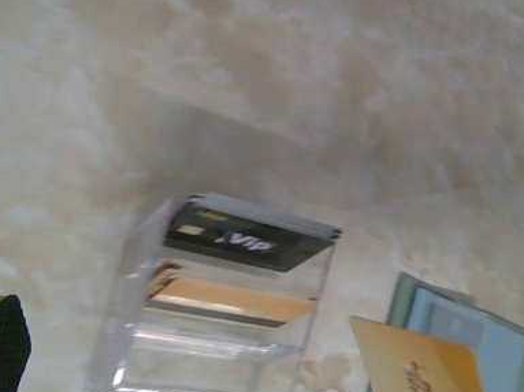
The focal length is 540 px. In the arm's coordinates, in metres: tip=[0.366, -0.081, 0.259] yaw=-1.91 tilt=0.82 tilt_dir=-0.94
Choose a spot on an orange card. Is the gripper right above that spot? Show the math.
Orange card: at (226, 301)
Spot straight below the gripper: (60, 262)
Error right in the image ≈ 0.079 m
Error up in the image ≈ -0.019 m
Image right, in the arm's axes = (cos(yaw), sin(yaw)) = (cos(-1.91), sin(-1.91)) = (-0.333, -0.943)
Image up, in the arm's axes = (-sin(yaw), cos(yaw)) = (0.943, -0.333)
Move = error right * image right + error up * image up = 0.079 * (-0.333, -0.943) + (-0.019) * (0.943, -0.333) = (-0.044, -0.068) m
Target = tip + move = (0.366, -0.081) + (-0.044, -0.068) = (0.322, -0.149) m
Distance to move = sqrt((-0.044)^2 + (-0.068)^2) = 0.081 m
Lined up (within 0.02 m)? 0.081 >= 0.02, so no
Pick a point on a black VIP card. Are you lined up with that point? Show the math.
Black VIP card: at (246, 238)
Spot straight below the gripper: (60, 262)
Error right in the image ≈ 0.085 m
Error up in the image ≈ 0.014 m
Image right, in the arm's axes = (cos(yaw), sin(yaw)) = (cos(-1.91), sin(-1.91)) = (-0.333, -0.943)
Image up, in the arm's axes = (-sin(yaw), cos(yaw)) = (0.943, -0.333)
Move = error right * image right + error up * image up = 0.085 * (-0.333, -0.943) + 0.014 * (0.943, -0.333) = (-0.015, -0.085) m
Target = tip + move = (0.366, -0.081) + (-0.015, -0.085) = (0.351, -0.166) m
Distance to move = sqrt((-0.015)^2 + (-0.085)^2) = 0.086 m
Lined up (within 0.02 m)? 0.086 >= 0.02, so no
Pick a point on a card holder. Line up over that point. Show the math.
Card holder: at (219, 331)
Spot straight below the gripper: (60, 262)
Error right in the image ≈ 0.097 m
Error up in the image ≈ -0.044 m
Image right, in the arm's axes = (cos(yaw), sin(yaw)) = (cos(-1.91), sin(-1.91)) = (-0.333, -0.943)
Image up, in the arm's axes = (-sin(yaw), cos(yaw)) = (0.943, -0.333)
Move = error right * image right + error up * image up = 0.097 * (-0.333, -0.943) + (-0.044) * (0.943, -0.333) = (-0.074, -0.077) m
Target = tip + move = (0.366, -0.081) + (-0.074, -0.077) = (0.292, -0.158) m
Distance to move = sqrt((-0.074)^2 + (-0.077)^2) = 0.107 m
Lined up before moving (within 0.02 m)? 0.107 >= 0.02, so no
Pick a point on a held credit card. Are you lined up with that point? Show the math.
Held credit card: at (424, 385)
Spot straight below the gripper: (60, 262)
Error right in the image ≈ 0.120 m
Error up in the image ≈ -0.045 m
Image right, in the arm's axes = (cos(yaw), sin(yaw)) = (cos(-1.91), sin(-1.91)) = (-0.333, -0.943)
Image up, in the arm's axes = (-sin(yaw), cos(yaw)) = (0.943, -0.333)
Move = error right * image right + error up * image up = 0.120 * (-0.333, -0.943) + (-0.045) * (0.943, -0.333) = (-0.082, -0.098) m
Target = tip + move = (0.366, -0.081) + (-0.082, -0.098) = (0.284, -0.179) m
Distance to move = sqrt((-0.082)^2 + (-0.098)^2) = 0.128 m
Lined up (within 0.02 m)? 0.128 >= 0.02, so no
